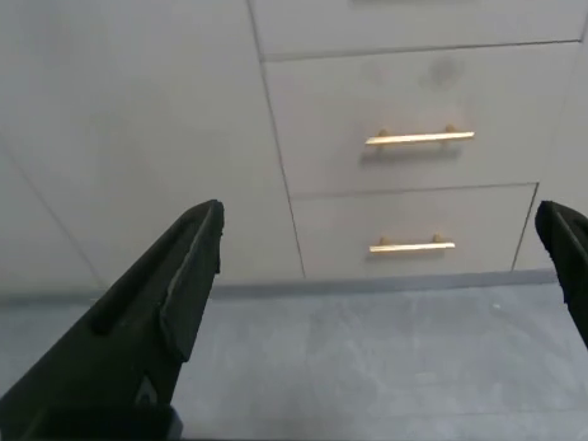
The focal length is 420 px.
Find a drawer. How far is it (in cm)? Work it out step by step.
Location: (476, 216)
Edge pixels: (299, 239), (522, 227)
Size in pixels = √((522 − 299)² + (239 − 227)²) = 223 px
Physical size ≈ 40.6 cm
Distance = focal length × physical size / size in pixels = 420 × 40.6 / 223 = 76.5 cm
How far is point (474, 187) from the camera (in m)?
0.688
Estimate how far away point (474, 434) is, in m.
0.692
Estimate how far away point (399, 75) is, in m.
0.552
